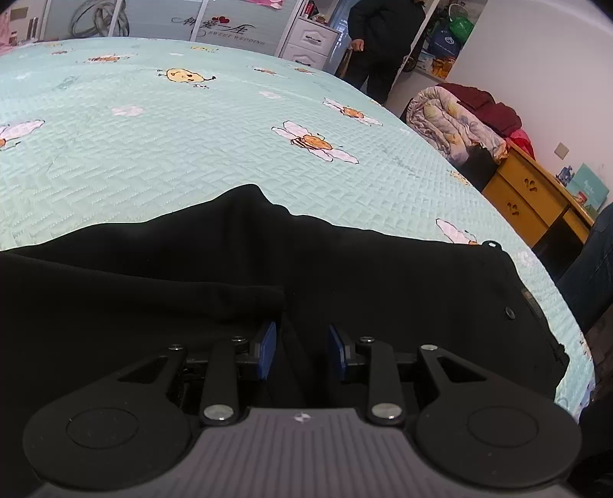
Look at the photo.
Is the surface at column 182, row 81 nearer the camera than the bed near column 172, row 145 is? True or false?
false
